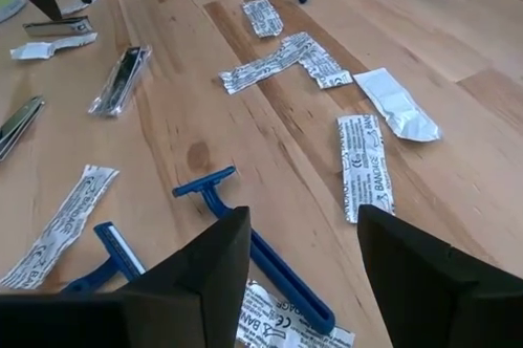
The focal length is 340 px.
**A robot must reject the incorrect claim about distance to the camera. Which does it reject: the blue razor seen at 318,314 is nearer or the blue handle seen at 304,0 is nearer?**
the blue handle is nearer

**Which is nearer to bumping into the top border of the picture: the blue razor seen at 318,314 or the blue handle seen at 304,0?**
the blue handle

